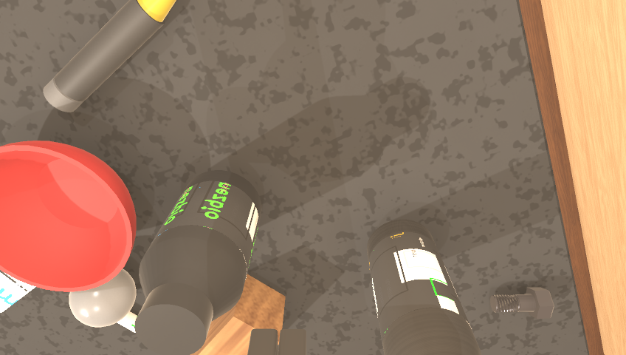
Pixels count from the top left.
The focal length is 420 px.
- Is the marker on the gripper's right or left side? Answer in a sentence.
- In the photo, the marker is found to the left of the gripper.
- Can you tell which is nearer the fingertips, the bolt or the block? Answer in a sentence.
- Of the block and the bolt, the fingertips are closer to the block.
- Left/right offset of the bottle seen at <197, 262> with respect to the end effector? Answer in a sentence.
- The off-center distance of the bottle seen at <197, 262> from the gripper centerline is 40 millimetres to the left.
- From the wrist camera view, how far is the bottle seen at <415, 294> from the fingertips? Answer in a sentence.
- The distance from the fingertips to the bottle seen at <415, 294> is 87 millimetres.
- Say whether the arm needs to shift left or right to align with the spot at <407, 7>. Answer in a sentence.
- To bring the tool in line with the spot at <407, 7>, nudge it right.
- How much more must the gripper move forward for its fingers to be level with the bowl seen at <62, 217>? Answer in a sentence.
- The axial distance from the jaws to the bowl is 124 millimetres.
